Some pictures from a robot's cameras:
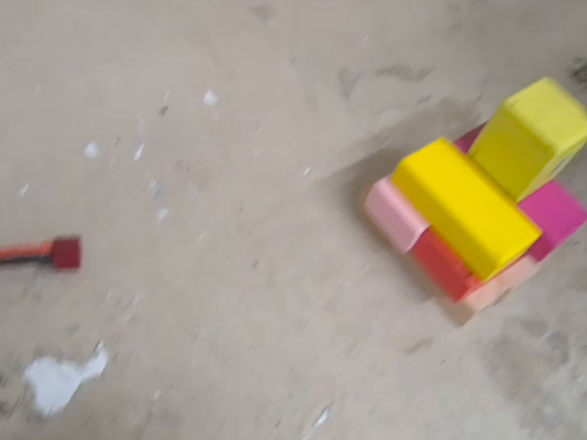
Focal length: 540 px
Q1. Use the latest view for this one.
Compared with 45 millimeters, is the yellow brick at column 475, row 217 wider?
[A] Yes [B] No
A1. [B] No

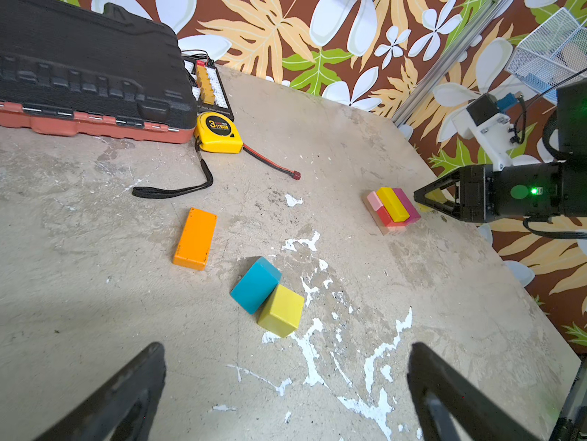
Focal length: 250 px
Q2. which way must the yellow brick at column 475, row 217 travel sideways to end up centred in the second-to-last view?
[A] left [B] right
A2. [A] left

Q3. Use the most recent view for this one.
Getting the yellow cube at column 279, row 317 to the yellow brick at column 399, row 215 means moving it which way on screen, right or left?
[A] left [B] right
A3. [B] right

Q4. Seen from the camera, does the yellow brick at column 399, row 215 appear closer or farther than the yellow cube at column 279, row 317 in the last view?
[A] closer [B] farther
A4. [B] farther

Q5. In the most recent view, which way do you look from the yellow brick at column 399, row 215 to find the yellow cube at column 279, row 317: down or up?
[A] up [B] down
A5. [B] down

